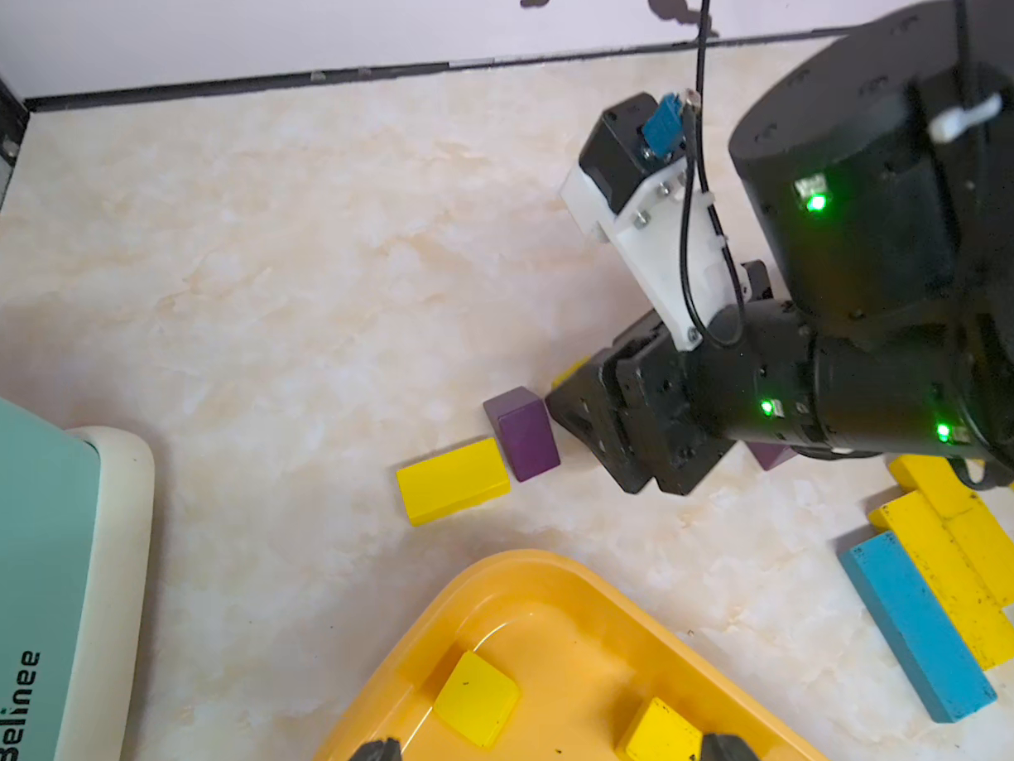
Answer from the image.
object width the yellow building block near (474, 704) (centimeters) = 3.2
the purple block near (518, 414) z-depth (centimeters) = 32.2
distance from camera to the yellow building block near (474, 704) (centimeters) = 25.5
